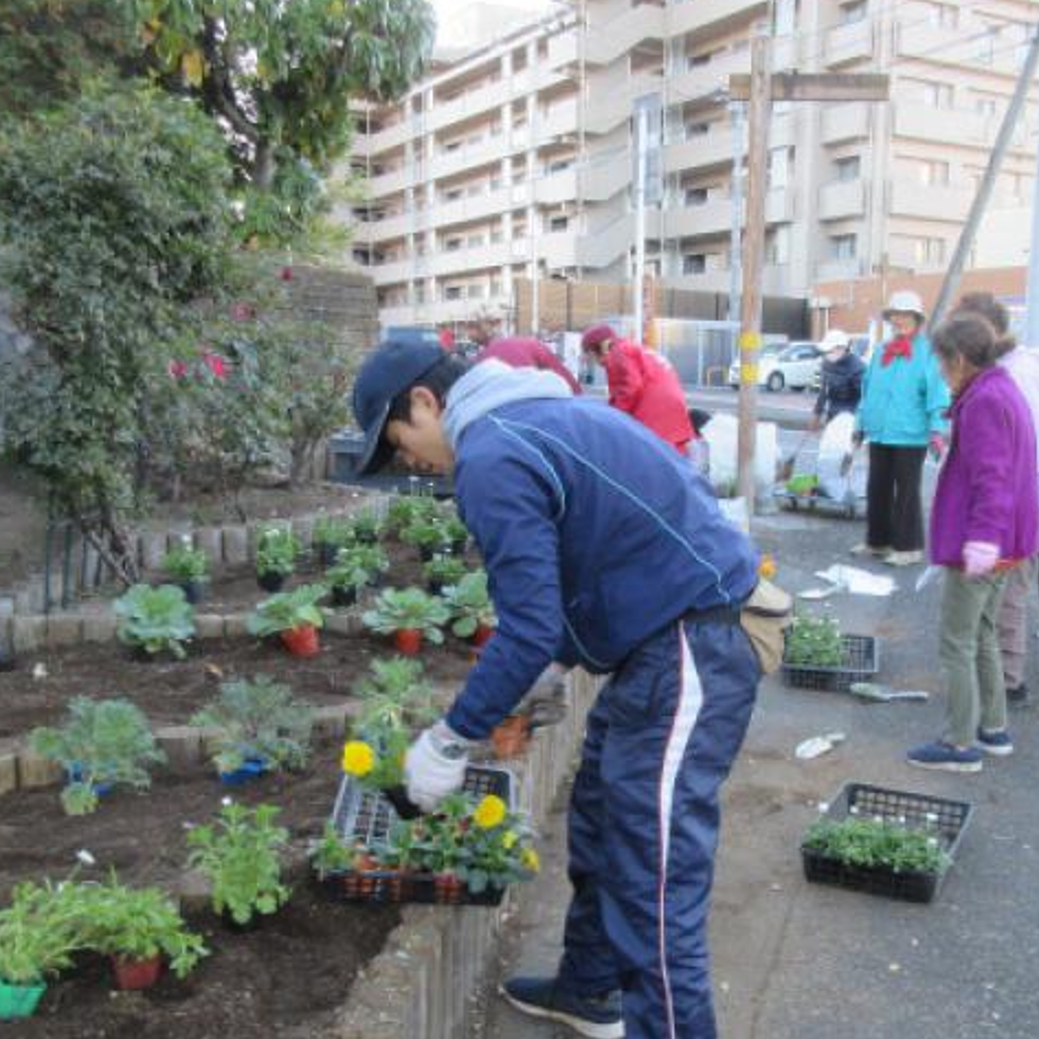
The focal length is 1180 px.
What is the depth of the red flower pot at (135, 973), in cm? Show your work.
Edges: (114, 971), (162, 971)
Real size ≈ 10.3 cm
Size in the image = 162 − 114 = 48 px
Depth = focal length × real size / size in the image = 1180 × 10.3 / 48 = 253.2 cm
